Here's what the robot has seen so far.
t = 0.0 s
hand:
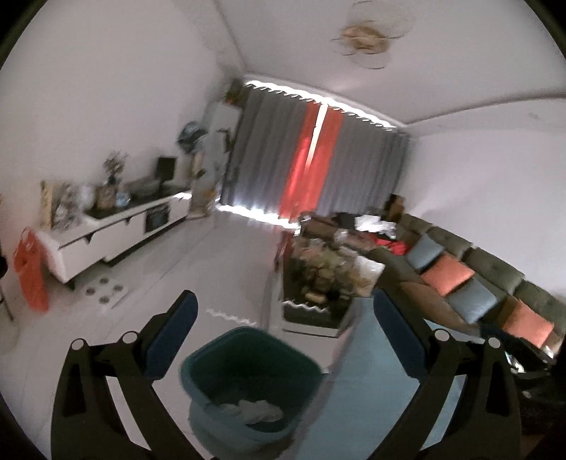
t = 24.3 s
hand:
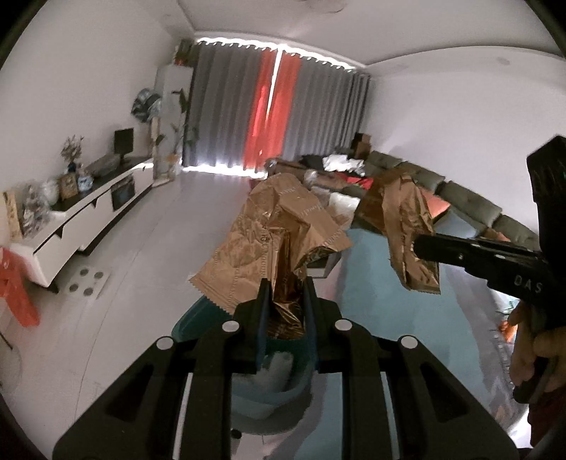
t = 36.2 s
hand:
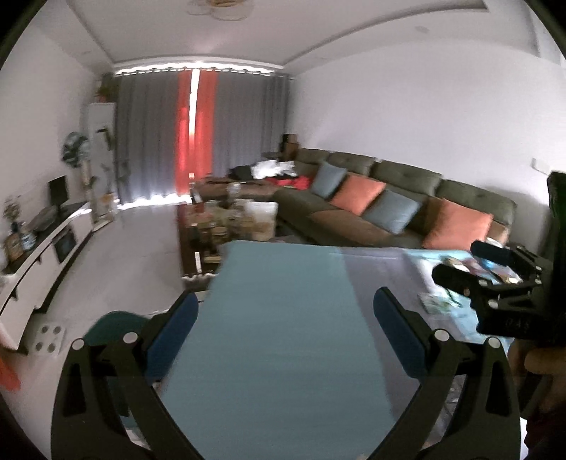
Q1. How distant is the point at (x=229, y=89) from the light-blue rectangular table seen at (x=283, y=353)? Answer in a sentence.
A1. My estimate is 3.91 m.

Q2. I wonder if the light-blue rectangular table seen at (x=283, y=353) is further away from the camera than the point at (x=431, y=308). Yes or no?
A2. no

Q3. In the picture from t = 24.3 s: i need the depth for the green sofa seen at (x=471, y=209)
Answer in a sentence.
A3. The green sofa seen at (x=471, y=209) sits about 1.43 m away.

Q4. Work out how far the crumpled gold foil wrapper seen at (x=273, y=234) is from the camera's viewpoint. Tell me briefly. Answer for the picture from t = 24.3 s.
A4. Looks like 0.12 m.

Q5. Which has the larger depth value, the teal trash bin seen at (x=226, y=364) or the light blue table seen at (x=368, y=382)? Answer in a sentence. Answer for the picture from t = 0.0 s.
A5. It would be the teal trash bin.

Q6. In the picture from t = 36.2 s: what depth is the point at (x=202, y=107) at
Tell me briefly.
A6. 3.00 m.

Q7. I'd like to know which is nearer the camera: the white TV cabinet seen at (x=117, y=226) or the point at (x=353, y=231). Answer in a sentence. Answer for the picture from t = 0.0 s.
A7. The white TV cabinet seen at (x=117, y=226) is nearer the lens.

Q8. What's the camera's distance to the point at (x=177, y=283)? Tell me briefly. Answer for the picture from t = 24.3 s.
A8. Approximately 1.20 m.

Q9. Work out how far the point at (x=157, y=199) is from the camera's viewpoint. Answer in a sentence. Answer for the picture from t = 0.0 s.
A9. The camera is 1.87 m from the point at (x=157, y=199).

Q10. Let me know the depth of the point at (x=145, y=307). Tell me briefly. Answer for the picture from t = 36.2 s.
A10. Approximately 1.14 m.

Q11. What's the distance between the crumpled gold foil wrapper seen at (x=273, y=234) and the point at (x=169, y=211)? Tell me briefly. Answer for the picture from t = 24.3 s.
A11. Looks like 2.23 m.

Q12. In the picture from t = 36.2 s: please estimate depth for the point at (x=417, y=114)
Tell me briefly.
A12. 1.66 m or so.

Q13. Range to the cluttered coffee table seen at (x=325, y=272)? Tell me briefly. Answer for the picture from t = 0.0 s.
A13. About 1.16 m from the camera.

